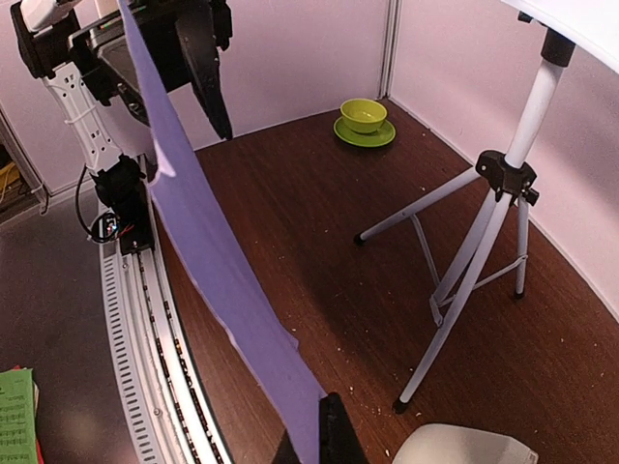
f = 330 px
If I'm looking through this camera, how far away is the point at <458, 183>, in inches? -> 12.8 inches
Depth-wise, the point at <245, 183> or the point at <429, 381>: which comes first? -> The point at <429, 381>
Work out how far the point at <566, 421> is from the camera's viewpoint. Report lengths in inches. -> 13.7 inches
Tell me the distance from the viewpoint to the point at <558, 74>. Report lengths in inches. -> 7.2 inches
